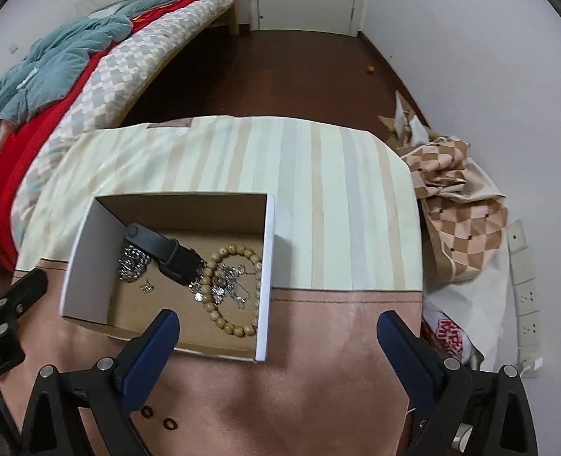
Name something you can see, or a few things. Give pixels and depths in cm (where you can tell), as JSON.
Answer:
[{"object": "box", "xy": [268, 251], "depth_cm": 16.0}, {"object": "black case", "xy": [166, 251], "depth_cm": 18.4}, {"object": "silver chain", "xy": [133, 265]}, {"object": "wooden bead bracelet", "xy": [236, 287]}, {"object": "tiny charm", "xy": [147, 287], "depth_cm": 21.4}]

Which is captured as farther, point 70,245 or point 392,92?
point 392,92

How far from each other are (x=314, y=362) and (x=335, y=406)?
0.159ft

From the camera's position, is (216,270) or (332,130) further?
(332,130)

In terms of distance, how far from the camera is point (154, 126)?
1.030ft

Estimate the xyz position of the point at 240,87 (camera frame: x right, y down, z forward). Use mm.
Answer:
(-204, -739, 1102)

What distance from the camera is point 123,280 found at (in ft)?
0.707

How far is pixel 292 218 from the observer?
9.92 inches

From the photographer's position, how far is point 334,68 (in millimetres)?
1231

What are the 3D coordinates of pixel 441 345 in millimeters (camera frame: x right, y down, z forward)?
(410, 289, 457)

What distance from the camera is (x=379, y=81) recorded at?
1.194 meters

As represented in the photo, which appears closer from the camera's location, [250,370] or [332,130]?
[250,370]

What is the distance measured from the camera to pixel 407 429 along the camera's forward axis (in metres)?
0.453

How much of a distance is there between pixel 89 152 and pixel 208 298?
0.344 metres

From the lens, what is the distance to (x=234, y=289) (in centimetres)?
21.7

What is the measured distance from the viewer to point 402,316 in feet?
0.676

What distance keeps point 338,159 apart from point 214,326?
0.233 metres

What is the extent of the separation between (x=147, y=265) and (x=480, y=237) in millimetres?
704
